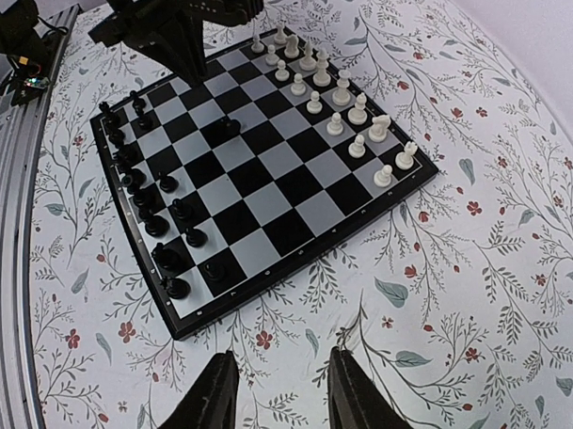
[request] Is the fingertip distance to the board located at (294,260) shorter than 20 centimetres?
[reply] yes
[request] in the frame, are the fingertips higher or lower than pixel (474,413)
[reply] higher
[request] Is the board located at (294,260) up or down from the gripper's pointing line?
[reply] down
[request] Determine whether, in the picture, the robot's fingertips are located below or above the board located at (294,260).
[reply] below
